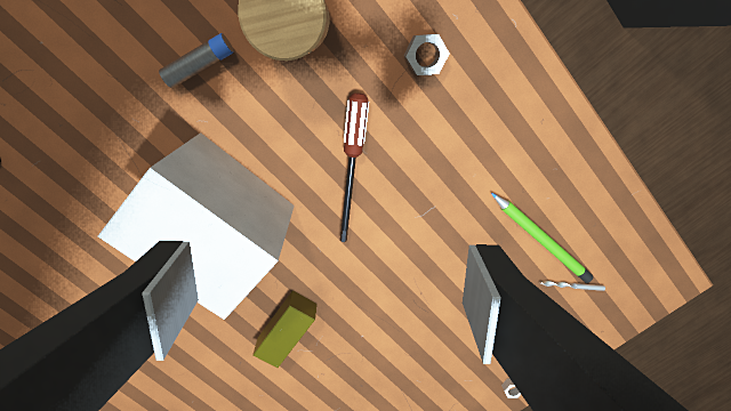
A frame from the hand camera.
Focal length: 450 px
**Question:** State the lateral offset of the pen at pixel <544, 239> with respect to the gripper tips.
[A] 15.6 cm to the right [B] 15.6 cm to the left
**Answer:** A

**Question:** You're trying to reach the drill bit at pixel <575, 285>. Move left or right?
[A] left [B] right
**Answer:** B

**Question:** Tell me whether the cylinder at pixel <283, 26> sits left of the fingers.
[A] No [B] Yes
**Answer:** B

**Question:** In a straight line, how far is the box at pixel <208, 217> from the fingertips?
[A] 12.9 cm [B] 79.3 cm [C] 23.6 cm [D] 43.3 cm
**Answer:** A

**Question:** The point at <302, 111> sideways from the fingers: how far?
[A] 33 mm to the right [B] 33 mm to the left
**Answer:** B

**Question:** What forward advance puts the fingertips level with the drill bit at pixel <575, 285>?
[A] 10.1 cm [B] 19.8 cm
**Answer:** B

